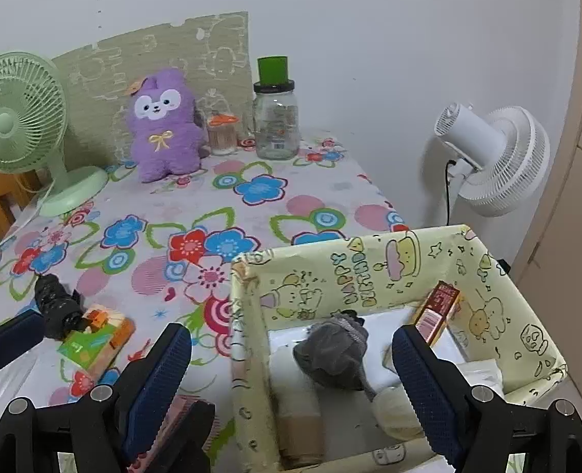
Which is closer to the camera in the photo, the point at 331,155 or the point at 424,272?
the point at 424,272

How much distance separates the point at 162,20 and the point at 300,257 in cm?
57.0

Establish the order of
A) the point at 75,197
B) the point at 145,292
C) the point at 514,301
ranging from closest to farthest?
1. the point at 514,301
2. the point at 145,292
3. the point at 75,197

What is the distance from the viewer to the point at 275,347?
253 mm

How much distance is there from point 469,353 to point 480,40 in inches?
30.79

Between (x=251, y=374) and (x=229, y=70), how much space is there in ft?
1.961

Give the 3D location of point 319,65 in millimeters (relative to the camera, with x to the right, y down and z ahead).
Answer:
(60, -364, 603)

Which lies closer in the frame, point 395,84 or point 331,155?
point 331,155

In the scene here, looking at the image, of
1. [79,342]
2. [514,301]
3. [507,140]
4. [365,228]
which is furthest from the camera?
[507,140]

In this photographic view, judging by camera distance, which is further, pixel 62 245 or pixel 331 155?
pixel 331 155

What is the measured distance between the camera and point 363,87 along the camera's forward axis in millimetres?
648

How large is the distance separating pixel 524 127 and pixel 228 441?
753 millimetres

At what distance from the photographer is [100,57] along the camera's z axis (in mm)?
484

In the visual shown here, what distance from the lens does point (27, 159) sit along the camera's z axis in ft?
1.248

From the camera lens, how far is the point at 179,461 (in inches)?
2.95

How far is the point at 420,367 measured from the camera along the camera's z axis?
87 millimetres

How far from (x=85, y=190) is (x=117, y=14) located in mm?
363

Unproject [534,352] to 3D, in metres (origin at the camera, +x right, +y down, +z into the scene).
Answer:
(0.160, 0.074, 0.151)

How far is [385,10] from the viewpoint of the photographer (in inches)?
21.13

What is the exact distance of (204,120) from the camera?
2.043ft

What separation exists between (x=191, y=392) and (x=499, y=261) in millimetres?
1320

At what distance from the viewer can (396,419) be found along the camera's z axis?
14.5 cm

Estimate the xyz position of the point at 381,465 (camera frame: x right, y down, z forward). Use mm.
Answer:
(39, 98, 106)
